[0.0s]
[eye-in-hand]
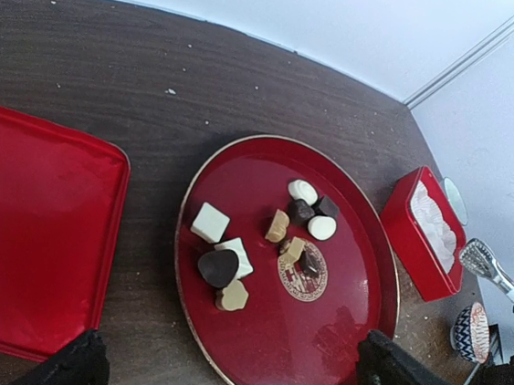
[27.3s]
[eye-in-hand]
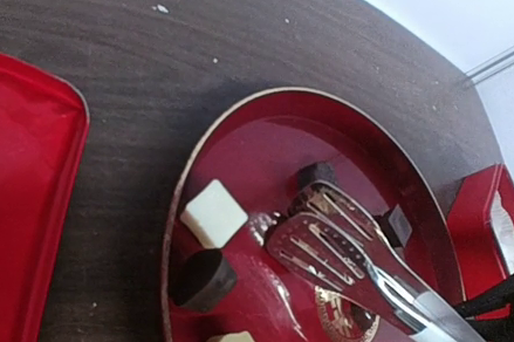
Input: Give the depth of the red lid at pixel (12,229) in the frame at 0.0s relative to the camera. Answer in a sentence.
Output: The red lid at pixel (12,229) in the frame at 0.0s is at a depth of 19.2 cm.
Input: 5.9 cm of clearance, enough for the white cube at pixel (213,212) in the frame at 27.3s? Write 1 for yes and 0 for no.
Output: 1
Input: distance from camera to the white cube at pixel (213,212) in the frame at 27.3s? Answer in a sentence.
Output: In camera coordinates, the white cube at pixel (213,212) in the frame at 27.3s has a depth of 19.9 cm.
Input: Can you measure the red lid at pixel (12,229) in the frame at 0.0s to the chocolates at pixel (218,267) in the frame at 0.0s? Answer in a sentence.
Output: The actual distance between the red lid at pixel (12,229) in the frame at 0.0s and the chocolates at pixel (218,267) in the frame at 0.0s is close to 16.8 cm.
